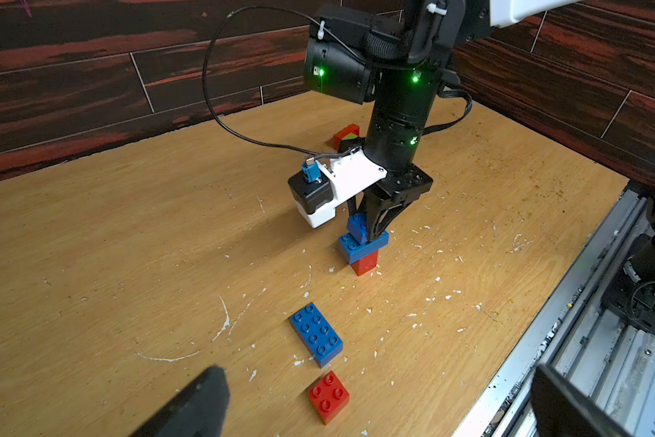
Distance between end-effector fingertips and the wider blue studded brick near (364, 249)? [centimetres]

31.2

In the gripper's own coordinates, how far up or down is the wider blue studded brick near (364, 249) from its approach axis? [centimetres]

down by 14.7

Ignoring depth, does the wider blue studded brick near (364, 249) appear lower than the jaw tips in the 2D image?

no

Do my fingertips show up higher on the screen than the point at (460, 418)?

yes

